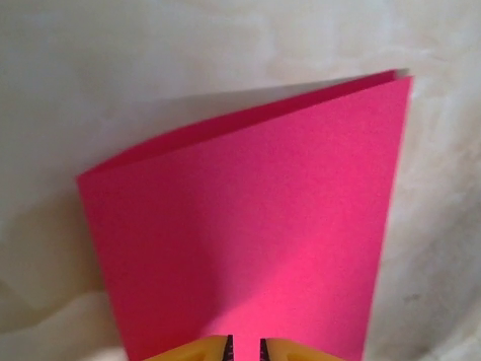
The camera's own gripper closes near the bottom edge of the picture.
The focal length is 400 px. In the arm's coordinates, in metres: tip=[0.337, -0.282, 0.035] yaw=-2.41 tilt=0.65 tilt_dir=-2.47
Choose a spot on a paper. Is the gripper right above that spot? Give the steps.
Paper: pixel (236, 224)
Going straight down, the gripper lands at: (208, 314)
Gap right in the image: about 0.009 m
Gap up in the image: about 0.025 m
Image right, in the arm's axes = (cos(yaw), sin(yaw)) = (cos(-2.41), sin(-2.41)) = (-0.744, -0.668)
Image up, in the arm's axes = (-sin(yaw), cos(yaw)) = (0.668, -0.744)
Move = gap right * image right + gap up * image up = 0.009 * (-0.744, -0.668) + 0.025 * (0.668, -0.744) = (0.010, -0.025) m
Target = tip + move = (0.337, -0.282) + (0.010, -0.025) = (0.347, -0.307) m
Length of the move = sqrt(0.010^2 + (-0.025)^2) = 0.027 m
Lined up (within 0.02 m)? 0.027 >= 0.02, so no
